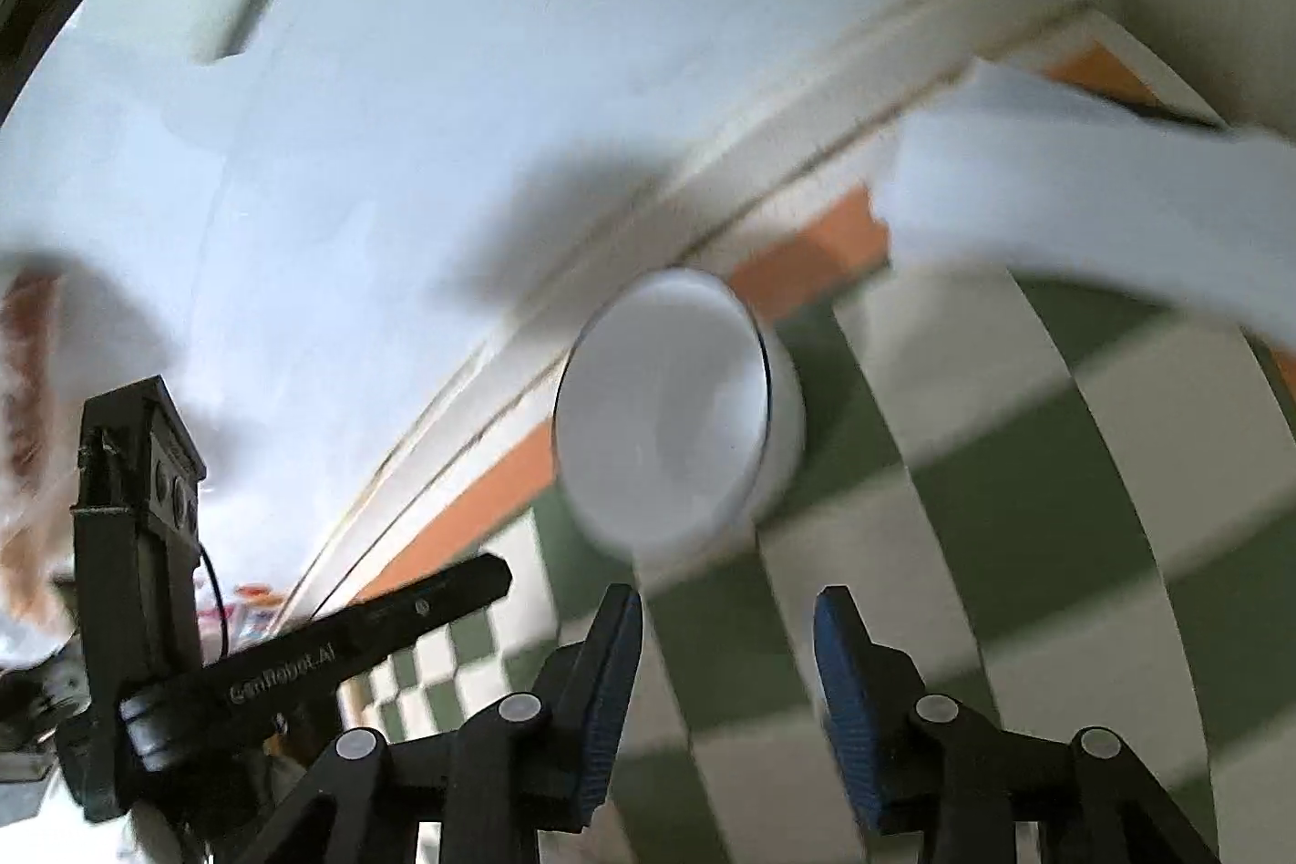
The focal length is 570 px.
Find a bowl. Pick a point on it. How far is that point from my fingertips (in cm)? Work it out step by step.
Where the fingertips would meet: pixel (730, 610), depth ≈ 12.9 cm
Bowl: pixel (671, 422), depth ≈ 28.3 cm
Forward = object depth - fingertip depth = 28.3 - 12.9 = 15.4 cm
Right of the fingertips ≈ -2.9 cm
Down from the fingertips ≈ -5.3 cm
Straight-line distance = √(forward² + right² + down²) = √(15.4² + (-2.9)² + (-5.3)²) = 16.5 cm
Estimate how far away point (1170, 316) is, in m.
0.16
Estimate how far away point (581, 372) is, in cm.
24.4
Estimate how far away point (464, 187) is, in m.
0.22
